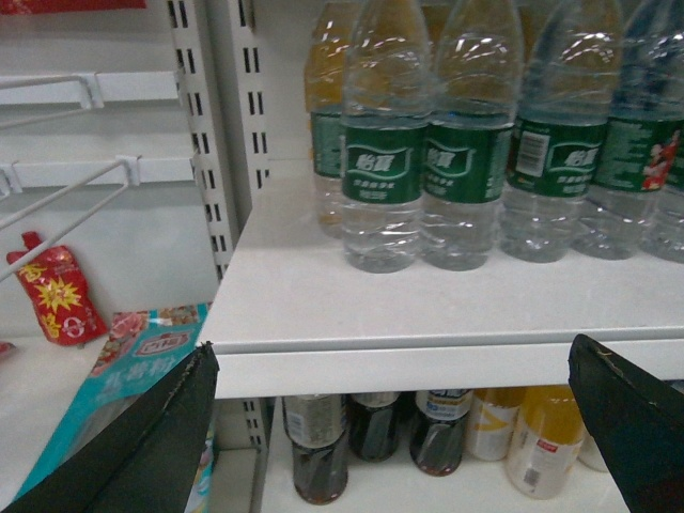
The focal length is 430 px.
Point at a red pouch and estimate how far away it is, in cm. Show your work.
Position in the image: (52, 293)
Edges: (35, 310), (86, 286)
Apparent size = √((86 - 35)² + (310 - 286)²) = 56 px
Physical size ≈ 8.4 cm
Depth = focal length × physical size / apparent size = 430 × 8.4 / 56 = 64.5 cm
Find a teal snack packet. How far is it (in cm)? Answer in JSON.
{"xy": [138, 362], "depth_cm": 55.1}
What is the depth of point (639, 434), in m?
0.080
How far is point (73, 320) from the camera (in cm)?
62.6
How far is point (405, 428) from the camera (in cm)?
55.1
